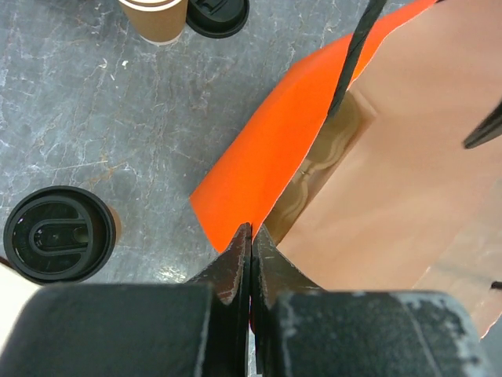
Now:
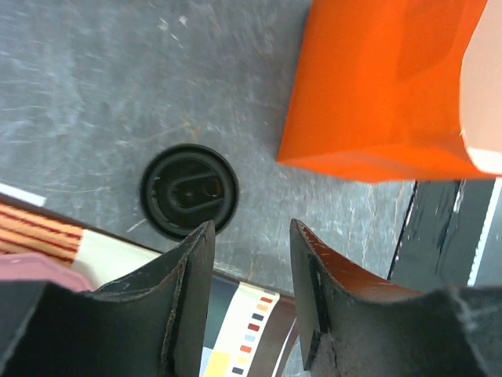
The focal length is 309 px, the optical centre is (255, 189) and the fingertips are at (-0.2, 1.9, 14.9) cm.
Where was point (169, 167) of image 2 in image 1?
[40, 207]
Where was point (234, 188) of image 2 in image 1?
[104, 239]
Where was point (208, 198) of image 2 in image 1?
[72, 244]
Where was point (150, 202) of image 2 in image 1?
[9, 237]
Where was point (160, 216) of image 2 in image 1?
[16, 254]
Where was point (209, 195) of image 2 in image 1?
[76, 241]
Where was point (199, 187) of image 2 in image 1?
[69, 231]
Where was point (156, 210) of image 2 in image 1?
[11, 247]
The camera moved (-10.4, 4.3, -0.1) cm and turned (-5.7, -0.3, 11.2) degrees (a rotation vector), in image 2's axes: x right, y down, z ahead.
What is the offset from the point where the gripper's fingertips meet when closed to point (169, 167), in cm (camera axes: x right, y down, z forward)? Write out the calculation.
Same point in image 1: (40, 207)
Lens distortion: small
Corrected for the turn = (40, 207) rotated by (5.7, 0.3, -11.2) degrees = (48, 217)
Disparity in x = 48 - 169 = -121 px
Pixels from centre = 48 - 255 = -207 px
Depth = (focal length · move right - pixels from centre · move ahead) / disparity = (309 · (-10.4) - (-207) · (-0.1)) / (-121) = (-3213.6 - 20.7) / (-121) = -3234.3 / (-121) = 26.7 cm
Right of the camera = (x - centre x) · depth / focal length = (169 - 255) · 26.7 / 309 = -7.4 cm
Down from the camera = (y - centre y) · depth / focal length = (167 - 189) · 26.7 / 309 = -1.9 cm
From the fingertips = (right, down, depth) - fingertips = (-7.4, -1.9, 26.7) - (-0.2, 1.9, 14.9) = (-7.2, -3.8, 11.8) cm
Would the fingertips close on that exact spot? no
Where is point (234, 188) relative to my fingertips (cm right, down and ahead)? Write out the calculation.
Same point in image 1: (104, 239)
Lens distortion: small
Corrected for the turn = (104, 239) rotated by (5.7, 0.3, -11.2) degrees = (118, 236)
Disparity in x = 118 - 234 = -116 px
Pixels from centre = 118 - 255 = -137 px
Depth = (focal length · move right - pixels from centre · move ahead) / disparity = (309 · (-10.4) - (-137) · (-0.1)) / (-116) = (-3213.6 - 13.7) / (-116) = -3227.3 / (-116) = 27.8 cm
Right of the camera = (x - centre x) · depth / focal length = (234 - 255) · 27.8 / 309 = -1.9 cm
Down from the camera = (y - centre y) · depth / focal length = (188 - 189) · 27.8 / 309 = -0.1 cm
From the fingertips = (right, down, depth) - fingertips = (-1.9, -0.1, 27.8) - (-0.2, 1.9, 14.9) = (-1.7, -2.0, 12.9) cm
Would the fingertips close on that exact spot? no
